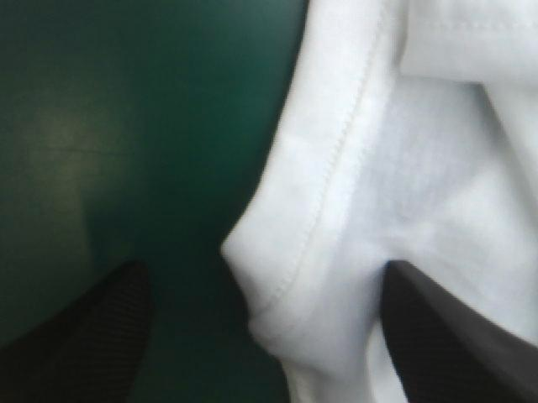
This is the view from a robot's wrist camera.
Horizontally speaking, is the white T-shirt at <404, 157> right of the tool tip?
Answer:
Yes.
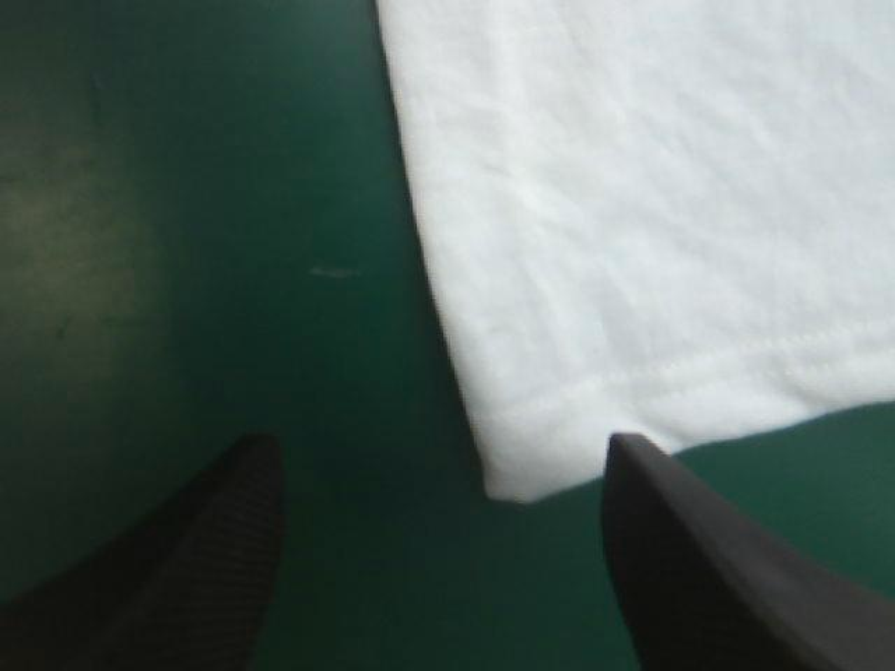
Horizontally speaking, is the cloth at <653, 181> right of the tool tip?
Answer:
Yes.
